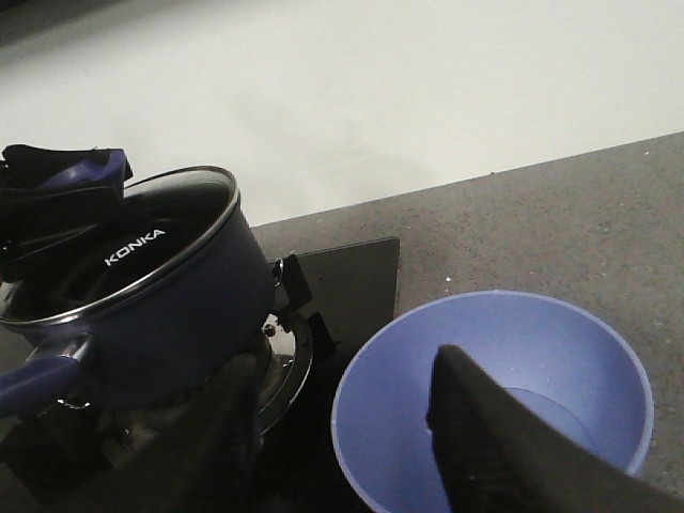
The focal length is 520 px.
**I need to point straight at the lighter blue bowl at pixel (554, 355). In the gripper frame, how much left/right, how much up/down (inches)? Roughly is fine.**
The gripper should go 5 in to the right and 4 in down.

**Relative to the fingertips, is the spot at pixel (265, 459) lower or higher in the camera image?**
In the camera image, the spot at pixel (265, 459) appears lower than the fingertips.

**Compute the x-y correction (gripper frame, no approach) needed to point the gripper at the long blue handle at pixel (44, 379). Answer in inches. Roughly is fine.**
To line the gripper up with the long blue handle at pixel (44, 379) in its own frame, it should move 6 in to the left and 4 in down.

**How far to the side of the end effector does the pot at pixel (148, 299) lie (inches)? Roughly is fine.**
It's 4 in to the left.

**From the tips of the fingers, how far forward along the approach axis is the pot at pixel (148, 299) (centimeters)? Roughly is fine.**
Roughly 17 cm ahead of the tips.

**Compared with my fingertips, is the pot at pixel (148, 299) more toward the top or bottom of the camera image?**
The pot at pixel (148, 299) is nearer the top of the camera image than the fingertips.

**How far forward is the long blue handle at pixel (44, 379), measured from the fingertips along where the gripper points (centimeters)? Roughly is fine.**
I'd say 14 cm.

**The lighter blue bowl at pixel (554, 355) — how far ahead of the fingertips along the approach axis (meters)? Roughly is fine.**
0.16 m ahead.

